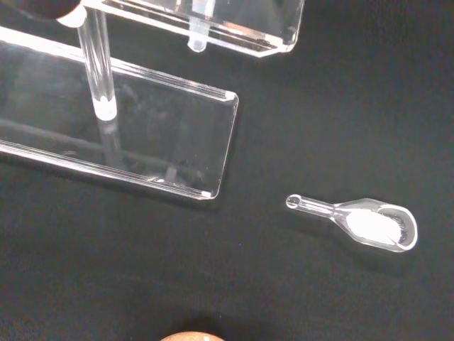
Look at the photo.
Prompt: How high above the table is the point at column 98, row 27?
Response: 11.5 cm

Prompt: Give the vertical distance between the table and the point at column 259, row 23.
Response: 18.4 cm

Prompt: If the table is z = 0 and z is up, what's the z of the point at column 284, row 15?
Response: 18.5 cm

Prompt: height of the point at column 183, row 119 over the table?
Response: 0.0 cm

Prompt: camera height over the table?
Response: 32.2 cm

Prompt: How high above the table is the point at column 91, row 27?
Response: 11.6 cm

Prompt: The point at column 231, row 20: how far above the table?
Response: 18.4 cm

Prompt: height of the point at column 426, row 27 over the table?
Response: 0.0 cm

